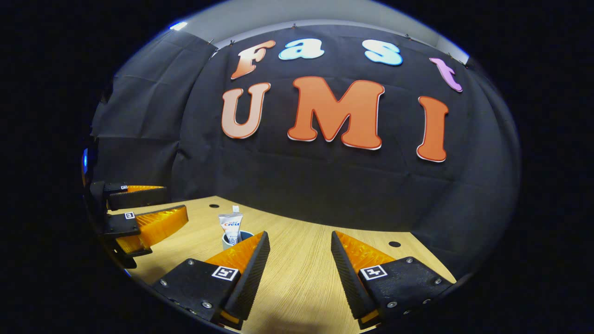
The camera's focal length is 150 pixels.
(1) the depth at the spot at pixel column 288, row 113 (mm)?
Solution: 546 mm
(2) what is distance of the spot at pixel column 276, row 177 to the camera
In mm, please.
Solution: 622 mm
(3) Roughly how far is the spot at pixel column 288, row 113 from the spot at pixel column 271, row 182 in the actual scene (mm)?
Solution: 331 mm
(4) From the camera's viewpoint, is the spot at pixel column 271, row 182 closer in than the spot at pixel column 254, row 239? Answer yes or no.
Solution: no
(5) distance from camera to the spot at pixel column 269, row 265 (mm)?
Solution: 308 mm
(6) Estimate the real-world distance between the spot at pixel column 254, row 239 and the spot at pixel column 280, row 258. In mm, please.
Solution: 300 mm
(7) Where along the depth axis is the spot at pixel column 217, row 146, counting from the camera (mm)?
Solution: 706 mm
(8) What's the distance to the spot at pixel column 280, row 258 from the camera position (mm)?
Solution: 347 mm
